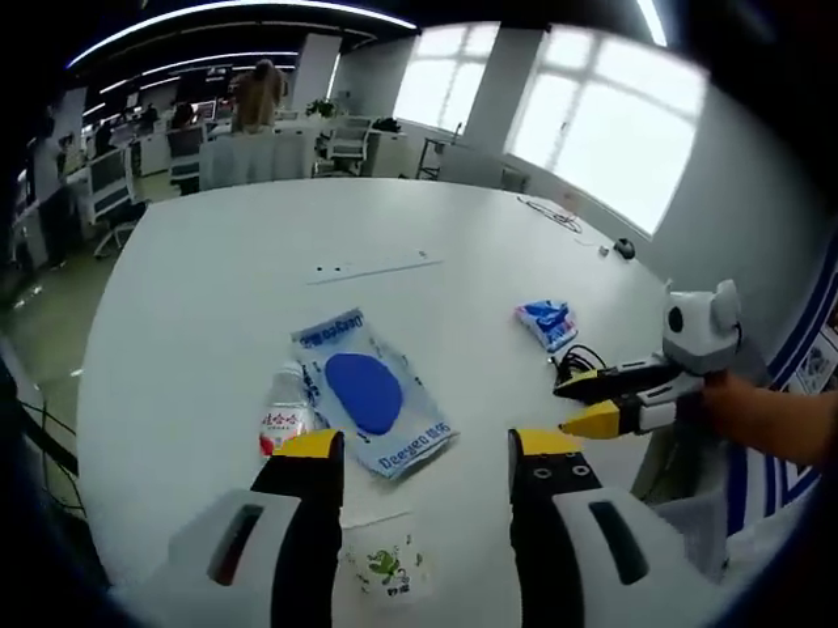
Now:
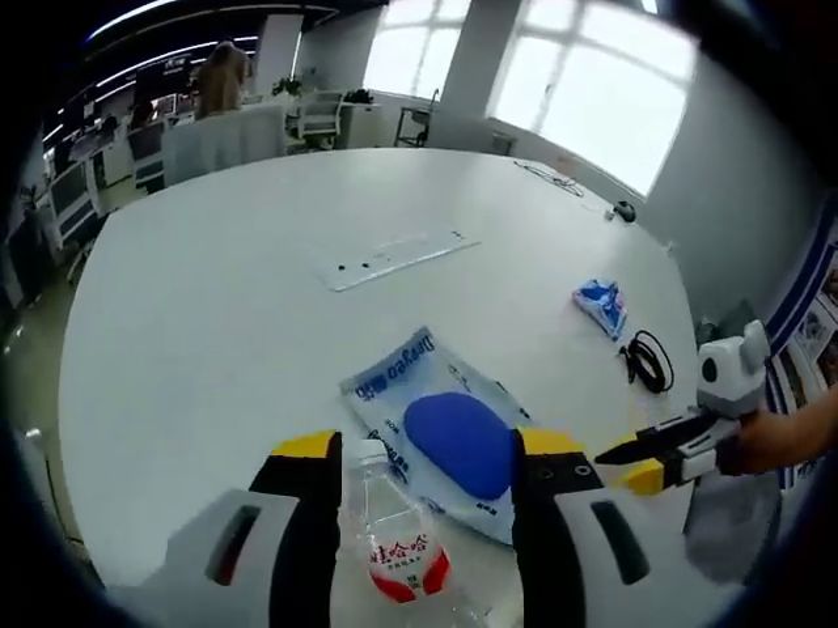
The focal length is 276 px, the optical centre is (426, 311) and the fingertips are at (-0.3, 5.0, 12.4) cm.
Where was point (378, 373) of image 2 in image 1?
[316, 332]
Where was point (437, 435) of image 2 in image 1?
[345, 378]
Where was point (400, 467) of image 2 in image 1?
[312, 392]
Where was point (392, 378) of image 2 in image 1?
[326, 338]
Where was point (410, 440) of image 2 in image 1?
[326, 379]
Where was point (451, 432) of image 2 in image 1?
[355, 379]
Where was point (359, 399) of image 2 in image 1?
[300, 346]
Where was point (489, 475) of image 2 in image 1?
[373, 414]
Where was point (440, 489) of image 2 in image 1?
[336, 415]
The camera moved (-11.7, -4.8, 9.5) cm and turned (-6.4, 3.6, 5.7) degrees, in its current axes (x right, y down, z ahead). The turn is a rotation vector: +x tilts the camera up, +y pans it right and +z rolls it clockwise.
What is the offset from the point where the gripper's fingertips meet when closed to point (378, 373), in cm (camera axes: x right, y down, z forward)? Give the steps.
Same point in image 1: (316, 332)
Lens distortion: too large to triangulate
Estimated depth ≈ 22.8 cm
Right of the camera ≈ -4.1 cm
Down from the camera ≈ 5.3 cm
Offset = (right, down, depth) − fingertips = (-4.1, 5.3, 22.8) − (-0.3, 5.0, 12.4) = (-3.8, 0.3, 10.4) cm
Would the fingertips close on that exact spot? no
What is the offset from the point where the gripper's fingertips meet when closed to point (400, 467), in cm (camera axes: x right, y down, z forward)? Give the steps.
Same point in image 1: (312, 392)
Lens distortion: too large to triangulate
Estimated depth ≈ 19.0 cm
Right of the camera ≈ -2.1 cm
Down from the camera ≈ 12.2 cm
Offset = (right, down, depth) − fingertips = (-2.1, 12.2, 19.0) − (-0.3, 5.0, 12.4) = (-1.8, 7.2, 6.6) cm
Would the fingertips close on that exact spot? no
